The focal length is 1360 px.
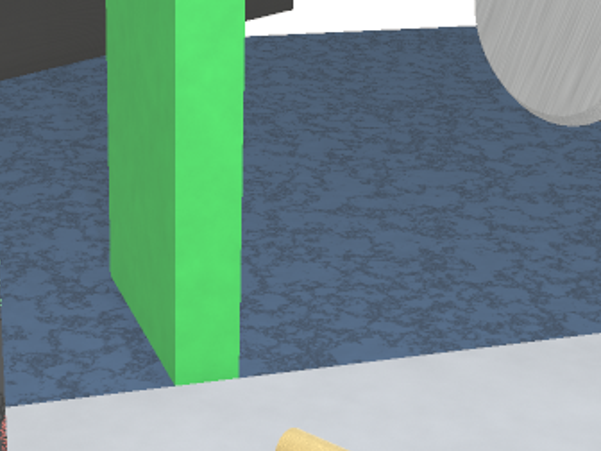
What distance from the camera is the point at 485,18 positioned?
412mm

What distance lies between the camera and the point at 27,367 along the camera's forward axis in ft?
8.23

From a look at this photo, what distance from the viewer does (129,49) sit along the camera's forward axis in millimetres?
2566

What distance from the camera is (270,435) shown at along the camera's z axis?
2.961 ft
